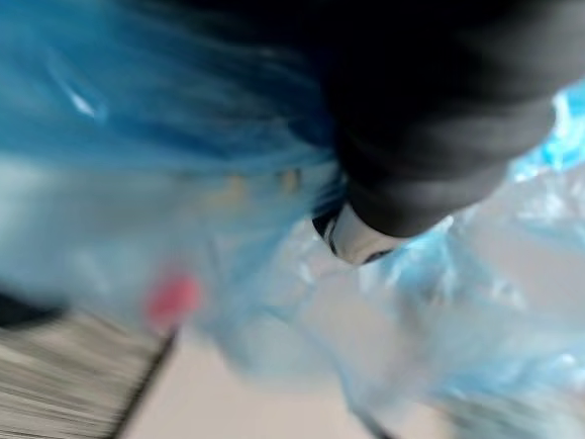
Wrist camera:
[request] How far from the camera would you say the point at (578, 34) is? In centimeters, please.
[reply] 3.7cm
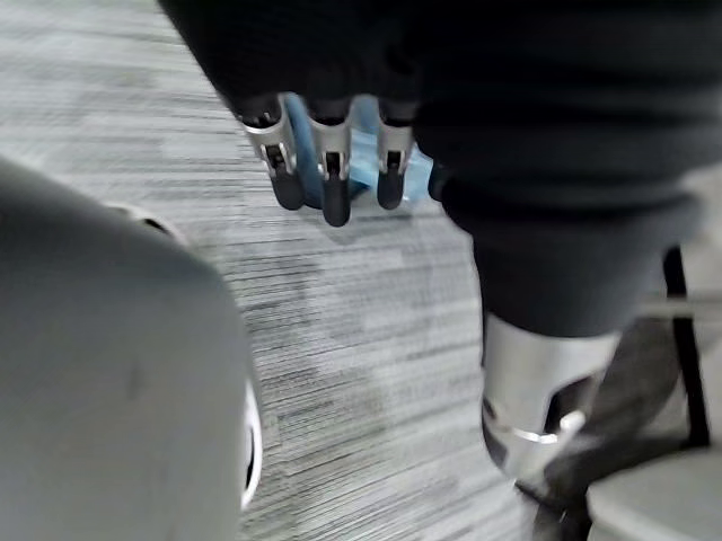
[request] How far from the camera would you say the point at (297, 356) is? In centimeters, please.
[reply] 55.7cm
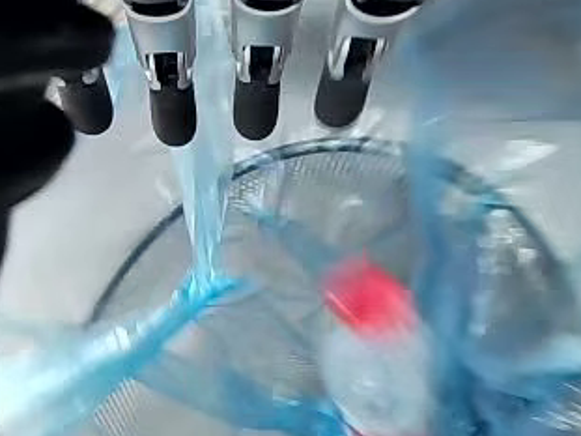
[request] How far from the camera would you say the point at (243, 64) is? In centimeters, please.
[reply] 16.7cm
